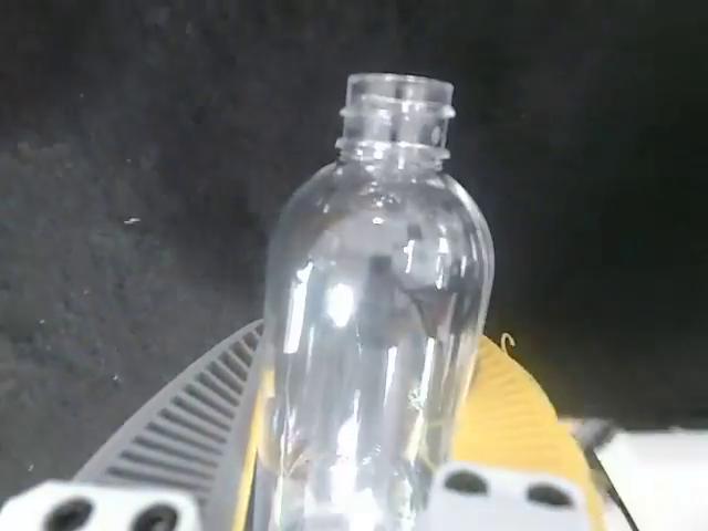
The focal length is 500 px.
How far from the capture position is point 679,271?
12.5 cm

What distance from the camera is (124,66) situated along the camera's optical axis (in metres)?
0.12

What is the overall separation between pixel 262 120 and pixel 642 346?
114mm

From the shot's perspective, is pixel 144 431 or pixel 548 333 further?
pixel 548 333

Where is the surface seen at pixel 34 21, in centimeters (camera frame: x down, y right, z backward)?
(-5.5, -7.1, -11.6)

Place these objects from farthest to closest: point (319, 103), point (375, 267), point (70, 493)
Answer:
point (319, 103) > point (375, 267) > point (70, 493)

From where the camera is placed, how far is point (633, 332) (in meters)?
0.13

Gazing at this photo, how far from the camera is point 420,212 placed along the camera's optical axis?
9.7 centimetres

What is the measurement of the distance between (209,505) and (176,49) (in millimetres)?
95

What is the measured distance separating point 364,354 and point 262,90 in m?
0.07

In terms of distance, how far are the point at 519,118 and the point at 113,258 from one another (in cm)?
10.9

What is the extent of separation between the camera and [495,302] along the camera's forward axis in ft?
0.43

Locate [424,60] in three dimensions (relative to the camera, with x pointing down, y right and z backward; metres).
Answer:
(-0.044, 0.019, -0.112)

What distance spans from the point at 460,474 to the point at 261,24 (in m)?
0.10

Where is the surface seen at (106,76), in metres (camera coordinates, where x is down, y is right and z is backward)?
(-0.043, -0.055, -0.119)

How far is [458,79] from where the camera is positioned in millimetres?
113

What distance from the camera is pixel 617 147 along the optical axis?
0.379 feet

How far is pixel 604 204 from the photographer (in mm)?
120

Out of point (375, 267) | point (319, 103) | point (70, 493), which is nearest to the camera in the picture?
point (70, 493)

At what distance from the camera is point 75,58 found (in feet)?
0.39

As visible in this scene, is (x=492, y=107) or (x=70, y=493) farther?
(x=492, y=107)

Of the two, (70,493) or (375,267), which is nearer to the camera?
(70,493)

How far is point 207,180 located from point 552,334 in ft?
0.32
